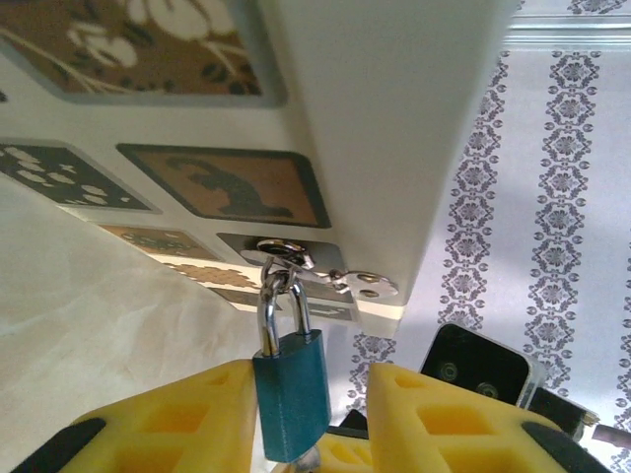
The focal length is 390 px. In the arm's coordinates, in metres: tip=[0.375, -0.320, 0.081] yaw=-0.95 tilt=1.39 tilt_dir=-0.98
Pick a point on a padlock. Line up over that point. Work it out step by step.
Padlock: pixel (291, 394)
Spot straight below the gripper: (304, 380)
Error right in the image ≈ -0.003 m
Error up in the image ≈ -0.001 m
Image right, in the arm's axes = (cos(yaw), sin(yaw)) = (cos(-0.95), sin(-0.95)) = (0.582, -0.813)
Image up, in the arm's axes = (-sin(yaw), cos(yaw)) = (0.813, 0.582)
Move = error right × image right + error up × image up = -0.003 × (0.582, -0.813) + (-0.001) × (0.813, 0.582) = (-0.003, 0.002) m
Goal = tip + move = (0.375, -0.320) + (-0.003, 0.002) = (0.372, -0.318) m
Length of the move = √((-0.003)² + 0.002²) = 0.004 m
Lined up to begin with (within 0.02 m)? 0.004 < 0.02, so yes
